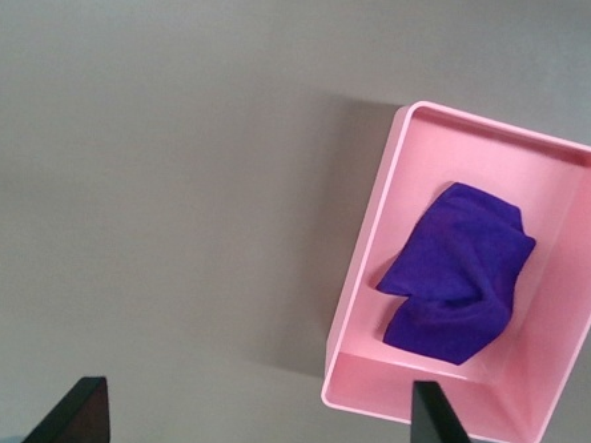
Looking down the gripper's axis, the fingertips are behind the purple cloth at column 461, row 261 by 0.396 meters.
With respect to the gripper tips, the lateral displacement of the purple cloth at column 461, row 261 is 0.191 meters to the right.
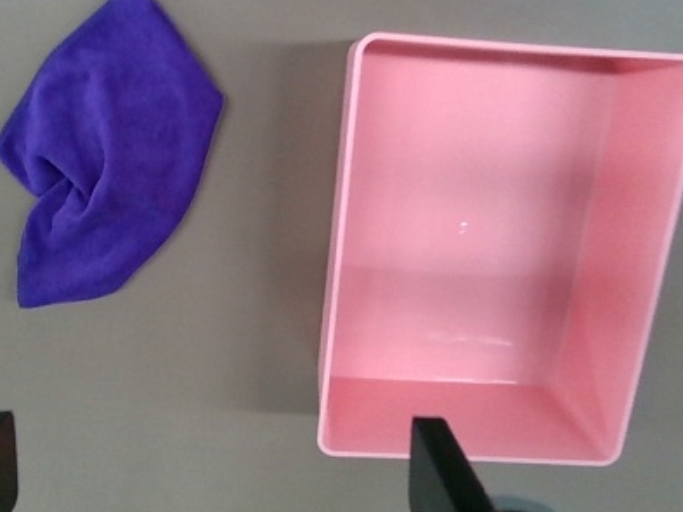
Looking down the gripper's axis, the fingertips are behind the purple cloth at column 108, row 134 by 0.373 meters.
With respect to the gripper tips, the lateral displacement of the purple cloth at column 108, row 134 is 0.108 meters to the left.
